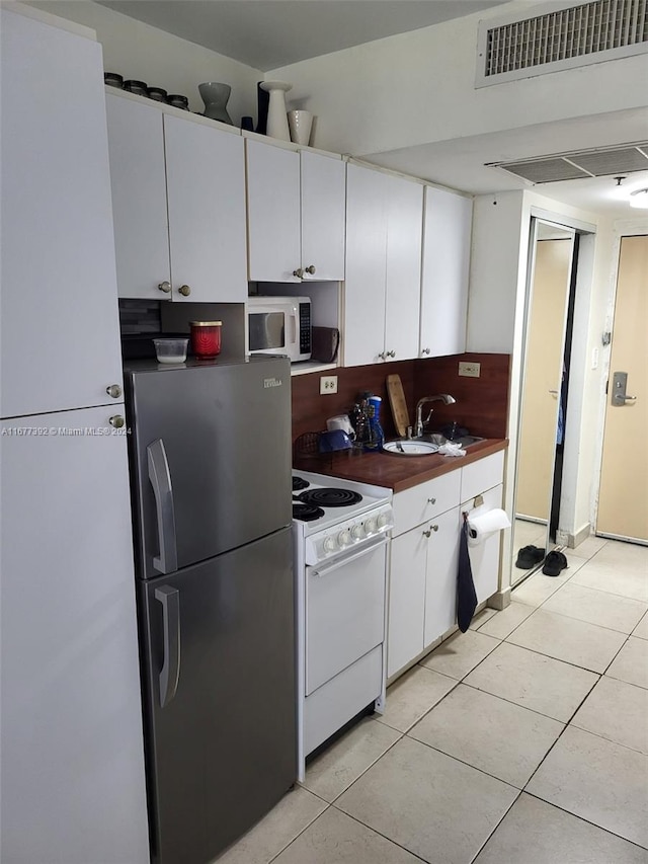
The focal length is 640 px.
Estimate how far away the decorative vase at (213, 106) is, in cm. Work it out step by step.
Edge pixels: (215, 82), (215, 120)
True size ≈ 13.3 cm
Size in the image = 120 - 82 = 38 px
Distance from the camera = focal length · true size / size in the image = 640 · 13.3 / 38 = 224.0 cm
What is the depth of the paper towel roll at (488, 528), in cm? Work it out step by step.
Edge pixels: (467, 524), (511, 524)
True size ≈ 21.9 cm
Size in the image = 511 - 467 = 44 px
Distance from the camera = focal length · true size / size in the image = 640 · 21.9 / 44 = 318.5 cm
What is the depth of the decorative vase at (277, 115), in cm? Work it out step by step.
Edge pixels: (276, 80), (276, 139)
True size ≈ 21.8 cm
Size in the image = 139 - 80 = 59 px
Distance from the camera = focal length · true size / size in the image = 640 · 21.8 / 59 = 236.5 cm
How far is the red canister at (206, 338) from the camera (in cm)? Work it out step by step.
Edge pixels: (206, 321), (206, 359)
True size ≈ 12.1 cm
Size in the image = 359 - 321 = 38 px
Distance from the camera = focal length · true size / size in the image = 640 · 12.1 / 38 = 203.8 cm
